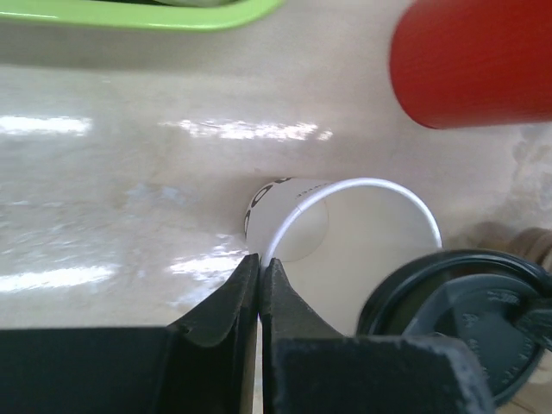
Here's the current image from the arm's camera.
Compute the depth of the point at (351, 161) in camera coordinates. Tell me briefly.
Estimated at 10.3 in.
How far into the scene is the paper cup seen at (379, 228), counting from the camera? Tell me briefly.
Roughly 7.4 in from the viewpoint.
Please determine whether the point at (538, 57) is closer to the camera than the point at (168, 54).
Yes.
